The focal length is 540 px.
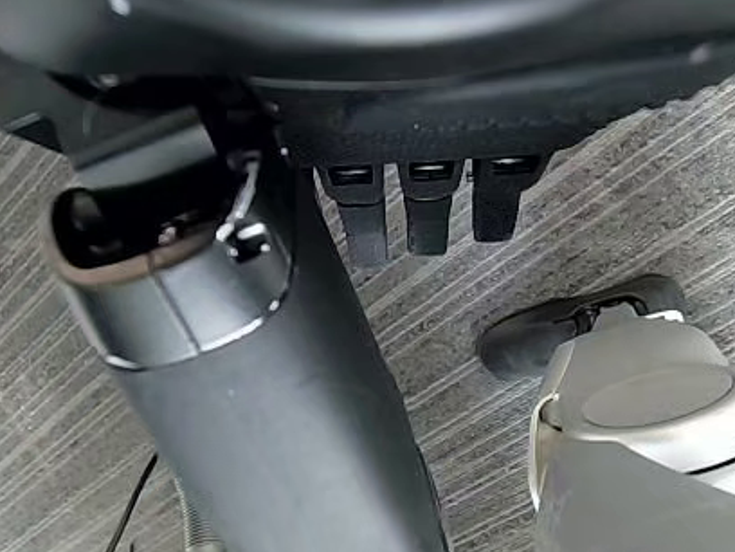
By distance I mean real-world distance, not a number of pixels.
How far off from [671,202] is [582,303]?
0.398ft

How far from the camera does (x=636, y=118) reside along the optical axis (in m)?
0.516

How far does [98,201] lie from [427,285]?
0.528m

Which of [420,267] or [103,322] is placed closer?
[103,322]

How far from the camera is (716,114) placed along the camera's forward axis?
50.1cm

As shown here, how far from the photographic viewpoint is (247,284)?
72 mm

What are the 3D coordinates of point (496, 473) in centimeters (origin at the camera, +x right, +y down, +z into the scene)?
(14.4, 22.0, 59.6)

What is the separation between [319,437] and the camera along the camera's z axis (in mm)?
83

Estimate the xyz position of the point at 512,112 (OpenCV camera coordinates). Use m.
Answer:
(0.019, -0.021, 0.072)

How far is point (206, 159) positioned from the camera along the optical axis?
67 millimetres

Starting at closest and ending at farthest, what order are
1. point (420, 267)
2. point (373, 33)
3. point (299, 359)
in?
1. point (373, 33)
2. point (299, 359)
3. point (420, 267)

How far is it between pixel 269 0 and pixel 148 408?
5.6 centimetres

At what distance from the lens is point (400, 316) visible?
0.601 meters

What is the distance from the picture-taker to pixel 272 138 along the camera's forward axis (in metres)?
0.073

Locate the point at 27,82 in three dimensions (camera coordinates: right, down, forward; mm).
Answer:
(-39, -22, 63)

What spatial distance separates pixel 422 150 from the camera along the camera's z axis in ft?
0.281

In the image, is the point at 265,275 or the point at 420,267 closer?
the point at 265,275

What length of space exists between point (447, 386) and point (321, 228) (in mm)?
538

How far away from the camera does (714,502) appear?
19.4 cm

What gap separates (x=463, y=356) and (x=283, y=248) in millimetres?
532

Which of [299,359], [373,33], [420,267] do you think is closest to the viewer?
[373,33]

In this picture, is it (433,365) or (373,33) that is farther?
(433,365)

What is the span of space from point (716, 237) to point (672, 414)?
34.7 centimetres
